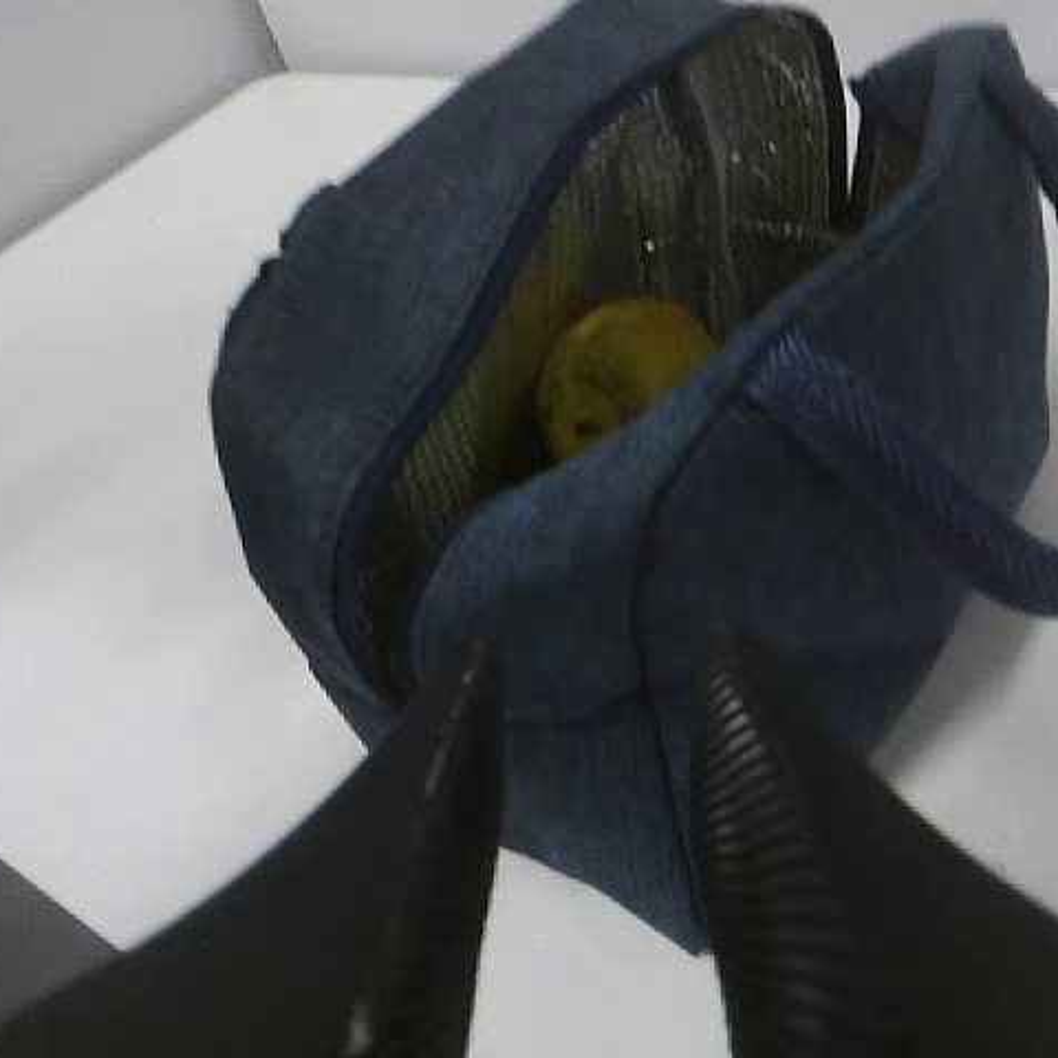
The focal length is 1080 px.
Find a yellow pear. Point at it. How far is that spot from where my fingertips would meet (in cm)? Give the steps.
Where the fingertips would meet: at (596, 716), depth ≈ 12.1 cm
Yellow pear: at (622, 369), depth ≈ 33.6 cm
Forward = object depth − fingertip depth = 33.6 − 12.1 = 21.5 cm
Right of the fingertips ≈ 0.6 cm
Down from the fingertips ≈ -6.3 cm
Total distance = √(forward² + right² + down²) = √(21.5² + 0.6² + (-6.3)²) = 22.4 cm
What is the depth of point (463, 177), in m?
0.254
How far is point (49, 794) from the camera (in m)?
0.408
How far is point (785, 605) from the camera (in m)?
0.239
